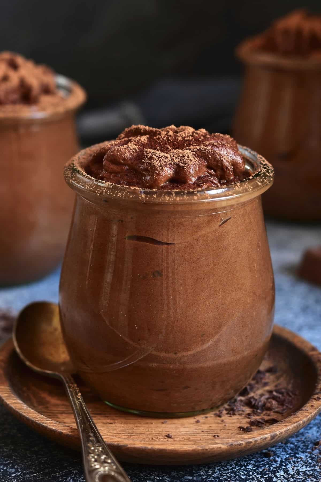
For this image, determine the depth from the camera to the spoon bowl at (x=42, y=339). That's 377 millimeters.
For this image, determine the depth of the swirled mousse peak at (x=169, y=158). That's 314 millimeters.
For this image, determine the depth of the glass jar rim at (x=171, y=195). That's 304 millimeters.
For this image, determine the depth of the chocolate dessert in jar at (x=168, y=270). That's 312 millimeters.
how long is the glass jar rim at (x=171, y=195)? I'd put the glass jar rim at (x=171, y=195) at 64 millimeters.
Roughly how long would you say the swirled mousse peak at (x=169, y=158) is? Estimated 49 millimeters.
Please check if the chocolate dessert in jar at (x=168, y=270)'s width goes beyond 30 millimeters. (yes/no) Yes.
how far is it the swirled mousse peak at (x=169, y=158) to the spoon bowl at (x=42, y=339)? Estimated: 101 millimeters.
